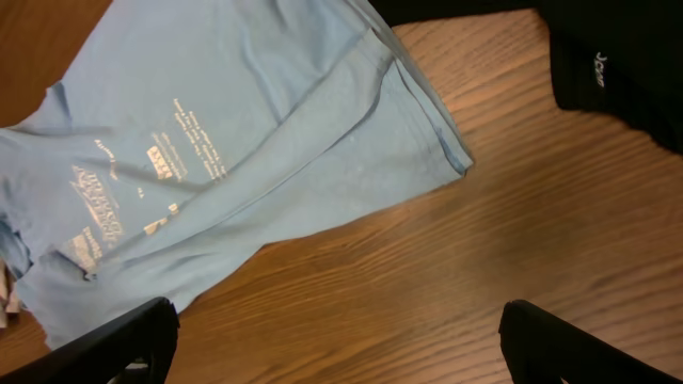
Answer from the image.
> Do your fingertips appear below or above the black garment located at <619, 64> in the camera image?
In the camera image, the fingertips are below the black garment located at <619, 64>.
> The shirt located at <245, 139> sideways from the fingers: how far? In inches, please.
Measured sideways from the fingers, the position of the shirt located at <245, 139> is 3.6 inches to the left.
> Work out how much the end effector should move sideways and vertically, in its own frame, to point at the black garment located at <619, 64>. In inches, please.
Aligning the claw with the black garment located at <619, 64> in the gripper frame takes 6.6 inches to the right and 2.1 inches up.
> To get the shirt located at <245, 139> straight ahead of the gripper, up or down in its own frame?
In the gripper frame, the vertical direction toward the shirt located at <245, 139> is down.
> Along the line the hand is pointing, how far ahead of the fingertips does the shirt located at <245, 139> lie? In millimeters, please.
For the fingertips to be even with the shirt located at <245, 139>, the arm must advance 257 millimeters.
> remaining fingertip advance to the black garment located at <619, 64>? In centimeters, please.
Along where the gripper points, the separation between its tips and the black garment located at <619, 64> is 14.9 centimeters.
